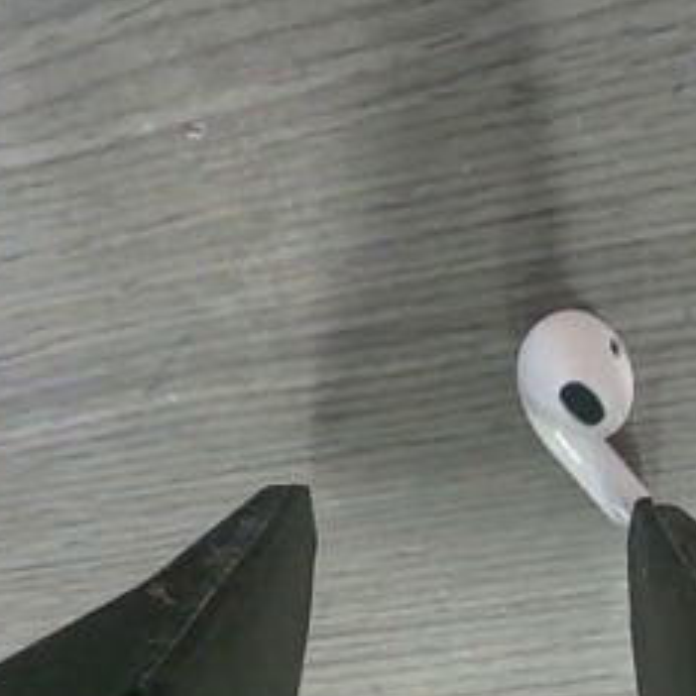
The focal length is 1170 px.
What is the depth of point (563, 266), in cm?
14.2
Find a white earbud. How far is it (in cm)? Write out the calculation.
Pixel: (572, 364)
Endpoints: (535, 425), (629, 413)
Span in pixels = √((629 − 535)² + (425 − 413)²) = 95 px
Real span ≈ 1.2 cm
Depth = focal length × real span ÷ span in pixels = 1170 × 1.2 ÷ 95 = 14.8 cm
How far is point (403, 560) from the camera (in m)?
0.165
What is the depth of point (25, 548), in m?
0.169
